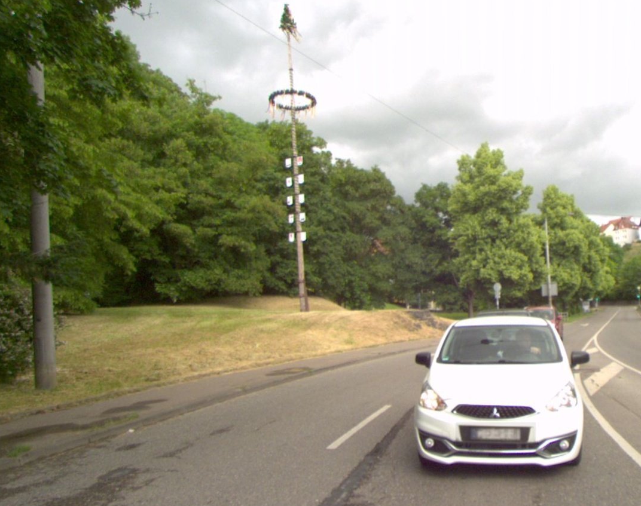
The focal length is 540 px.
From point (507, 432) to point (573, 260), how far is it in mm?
56454

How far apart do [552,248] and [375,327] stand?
128ft

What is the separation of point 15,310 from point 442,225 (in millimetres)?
54917

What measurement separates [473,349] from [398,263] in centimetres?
5634

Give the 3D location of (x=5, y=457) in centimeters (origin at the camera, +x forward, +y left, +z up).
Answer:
(743, 366, -251)

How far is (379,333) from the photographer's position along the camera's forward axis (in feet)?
85.0

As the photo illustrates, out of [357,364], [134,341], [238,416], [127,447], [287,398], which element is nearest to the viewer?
[127,447]

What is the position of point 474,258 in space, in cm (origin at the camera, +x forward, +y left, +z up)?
(4358, -1282, -29)

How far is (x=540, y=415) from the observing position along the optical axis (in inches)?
170

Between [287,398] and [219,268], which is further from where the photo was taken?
[219,268]

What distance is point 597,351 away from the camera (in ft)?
57.4

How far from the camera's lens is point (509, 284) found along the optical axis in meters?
44.6

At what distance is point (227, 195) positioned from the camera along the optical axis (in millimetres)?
41257

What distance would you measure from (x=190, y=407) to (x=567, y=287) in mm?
52381

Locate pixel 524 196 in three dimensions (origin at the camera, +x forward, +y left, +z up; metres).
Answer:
(42.96, -16.81, 4.84)

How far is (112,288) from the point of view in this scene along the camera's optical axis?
41.5m

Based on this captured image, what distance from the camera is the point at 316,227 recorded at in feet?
158

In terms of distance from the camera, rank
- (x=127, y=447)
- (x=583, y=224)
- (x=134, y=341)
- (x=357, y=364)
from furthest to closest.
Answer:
(x=583, y=224)
(x=134, y=341)
(x=357, y=364)
(x=127, y=447)

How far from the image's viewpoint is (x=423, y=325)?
2930 cm

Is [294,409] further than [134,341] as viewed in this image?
No

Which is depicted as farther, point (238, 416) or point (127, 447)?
point (238, 416)

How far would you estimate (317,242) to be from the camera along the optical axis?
4938 centimetres

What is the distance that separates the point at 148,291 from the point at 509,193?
3126cm
